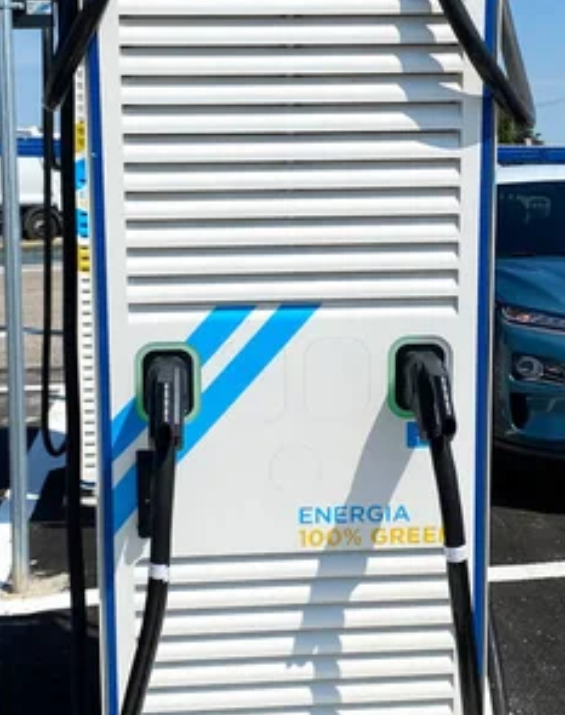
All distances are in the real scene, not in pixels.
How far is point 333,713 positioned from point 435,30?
148 centimetres

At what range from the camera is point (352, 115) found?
2.45 m

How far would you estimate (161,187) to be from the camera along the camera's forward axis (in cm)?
243

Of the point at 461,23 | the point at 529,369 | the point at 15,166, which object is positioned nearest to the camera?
the point at 461,23

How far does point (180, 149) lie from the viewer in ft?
7.95

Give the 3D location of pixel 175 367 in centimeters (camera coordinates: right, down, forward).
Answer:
(-21, 2, 245)

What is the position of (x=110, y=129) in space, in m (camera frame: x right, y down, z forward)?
(-0.35, -0.46, 2.39)

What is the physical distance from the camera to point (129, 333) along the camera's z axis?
8.11ft

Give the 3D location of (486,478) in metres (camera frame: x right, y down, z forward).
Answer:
(0.45, 0.26, 2.65)

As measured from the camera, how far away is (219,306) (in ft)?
8.16

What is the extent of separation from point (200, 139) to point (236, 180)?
112 mm

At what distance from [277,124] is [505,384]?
3373 mm

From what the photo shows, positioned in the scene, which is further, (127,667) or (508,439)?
(508,439)

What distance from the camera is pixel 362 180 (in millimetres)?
2470

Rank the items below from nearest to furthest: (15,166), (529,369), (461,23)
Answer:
(461,23) → (15,166) → (529,369)

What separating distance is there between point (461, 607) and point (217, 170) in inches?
40.3

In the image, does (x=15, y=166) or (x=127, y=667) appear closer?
(x=127, y=667)

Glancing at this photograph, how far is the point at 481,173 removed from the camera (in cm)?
249

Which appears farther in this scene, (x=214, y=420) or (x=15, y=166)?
(x=15, y=166)

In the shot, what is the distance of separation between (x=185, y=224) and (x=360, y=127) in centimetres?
41

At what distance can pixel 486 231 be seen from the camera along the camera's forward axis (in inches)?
99.0

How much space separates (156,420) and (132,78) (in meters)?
0.68

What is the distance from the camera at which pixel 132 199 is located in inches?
96.1
